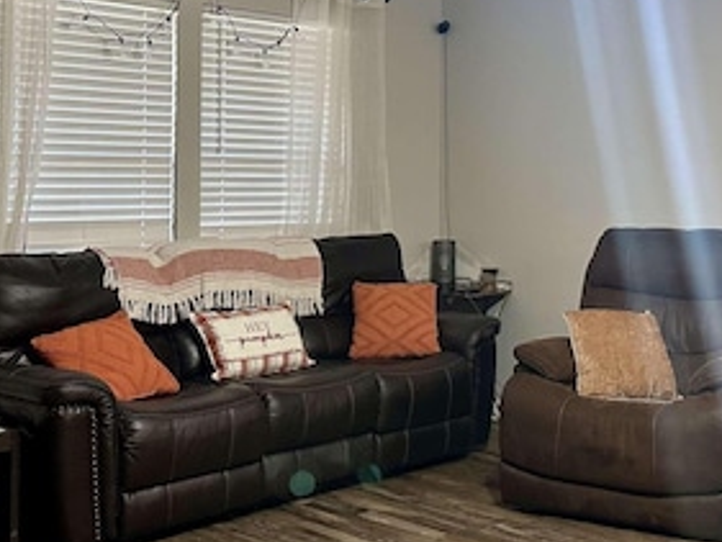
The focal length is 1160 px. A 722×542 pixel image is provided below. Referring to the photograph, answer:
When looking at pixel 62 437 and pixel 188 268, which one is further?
pixel 188 268

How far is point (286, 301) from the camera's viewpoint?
17.4ft

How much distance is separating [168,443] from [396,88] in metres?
2.73

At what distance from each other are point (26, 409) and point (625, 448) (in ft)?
6.96

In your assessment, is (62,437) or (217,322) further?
(217,322)

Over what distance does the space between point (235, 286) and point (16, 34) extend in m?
1.39

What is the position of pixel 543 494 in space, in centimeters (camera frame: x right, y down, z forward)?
(71, 85, 450)

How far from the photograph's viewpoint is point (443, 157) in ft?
21.4

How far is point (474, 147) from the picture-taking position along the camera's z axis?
6.36 meters

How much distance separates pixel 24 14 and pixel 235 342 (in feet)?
5.17

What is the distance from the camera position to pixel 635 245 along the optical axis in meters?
5.21

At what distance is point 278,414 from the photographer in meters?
4.59

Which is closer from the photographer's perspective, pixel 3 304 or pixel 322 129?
pixel 3 304

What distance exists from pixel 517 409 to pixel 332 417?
2.48 ft

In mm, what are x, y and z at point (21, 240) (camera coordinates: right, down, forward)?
(-1345, -131, 4757)

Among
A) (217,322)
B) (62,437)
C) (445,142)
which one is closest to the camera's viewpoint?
(62,437)

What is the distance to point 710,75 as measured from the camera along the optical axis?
524 cm

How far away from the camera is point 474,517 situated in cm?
455

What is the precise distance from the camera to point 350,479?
4.98 meters

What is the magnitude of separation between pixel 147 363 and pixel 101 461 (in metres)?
0.56

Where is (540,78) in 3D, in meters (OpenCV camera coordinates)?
(0.95, -1.01, 5.97)

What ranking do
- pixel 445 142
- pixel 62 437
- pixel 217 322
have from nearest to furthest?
pixel 62 437
pixel 217 322
pixel 445 142

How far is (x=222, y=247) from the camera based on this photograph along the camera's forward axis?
205 inches
